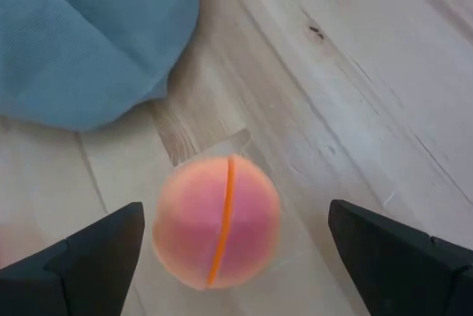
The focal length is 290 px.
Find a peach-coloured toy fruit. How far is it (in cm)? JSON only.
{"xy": [218, 219], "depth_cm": 10.1}
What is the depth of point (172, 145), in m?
0.157
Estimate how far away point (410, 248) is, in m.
0.068
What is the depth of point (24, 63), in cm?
13.7
